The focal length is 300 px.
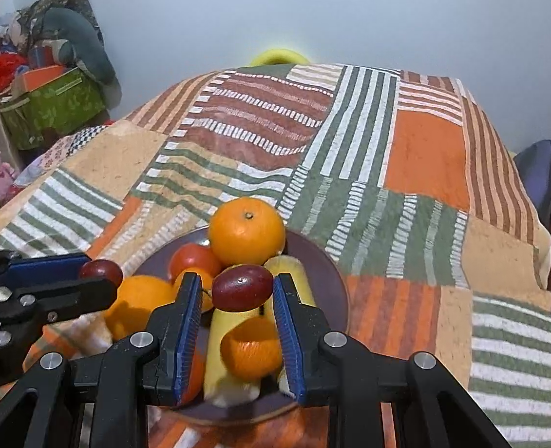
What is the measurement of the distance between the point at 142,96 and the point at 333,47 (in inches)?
38.15

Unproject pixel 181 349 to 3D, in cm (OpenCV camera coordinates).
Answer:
(-2.5, 3.5, 7.6)

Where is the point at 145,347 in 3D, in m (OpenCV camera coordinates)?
(-0.034, 0.034, 0.071)

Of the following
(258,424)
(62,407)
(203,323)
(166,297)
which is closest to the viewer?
(62,407)

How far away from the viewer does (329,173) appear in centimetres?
35.6

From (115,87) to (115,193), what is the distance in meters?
1.344

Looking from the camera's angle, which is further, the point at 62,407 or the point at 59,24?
the point at 59,24

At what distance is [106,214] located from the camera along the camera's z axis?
0.328 meters

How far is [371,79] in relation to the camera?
46.3cm

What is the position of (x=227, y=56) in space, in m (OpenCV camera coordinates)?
(-0.184, -0.706, 1.120)

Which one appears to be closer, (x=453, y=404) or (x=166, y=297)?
(x=453, y=404)

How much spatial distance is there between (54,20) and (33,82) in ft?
1.181

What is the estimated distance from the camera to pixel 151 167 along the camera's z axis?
37.3 cm

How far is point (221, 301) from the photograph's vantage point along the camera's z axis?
12.1cm

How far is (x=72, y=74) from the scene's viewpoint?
1.081m

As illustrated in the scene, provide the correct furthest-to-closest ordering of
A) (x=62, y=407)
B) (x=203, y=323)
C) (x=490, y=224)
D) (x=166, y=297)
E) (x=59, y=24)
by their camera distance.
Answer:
(x=59, y=24)
(x=490, y=224)
(x=203, y=323)
(x=166, y=297)
(x=62, y=407)

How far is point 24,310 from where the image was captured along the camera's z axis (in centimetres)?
8.2

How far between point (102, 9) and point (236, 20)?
709 millimetres

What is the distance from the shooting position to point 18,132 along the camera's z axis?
1048 millimetres

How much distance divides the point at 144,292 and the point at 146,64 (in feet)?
4.566

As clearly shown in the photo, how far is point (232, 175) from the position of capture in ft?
1.213

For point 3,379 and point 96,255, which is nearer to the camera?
point 3,379

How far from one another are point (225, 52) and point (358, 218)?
1.110m
